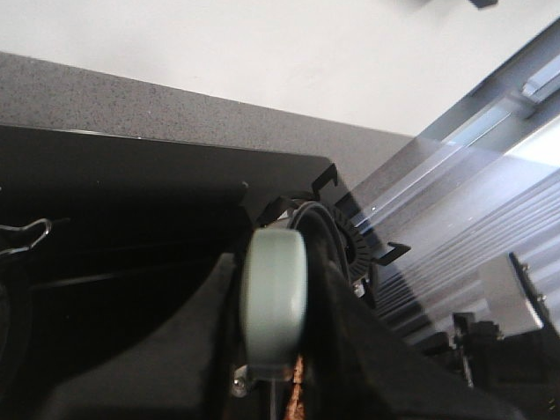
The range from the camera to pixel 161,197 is 0.449 m.
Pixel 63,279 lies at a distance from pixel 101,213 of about 0.076 m.
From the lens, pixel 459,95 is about 0.977 m away.
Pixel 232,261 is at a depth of 0.122 m.
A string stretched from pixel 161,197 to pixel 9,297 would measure 0.181 m.
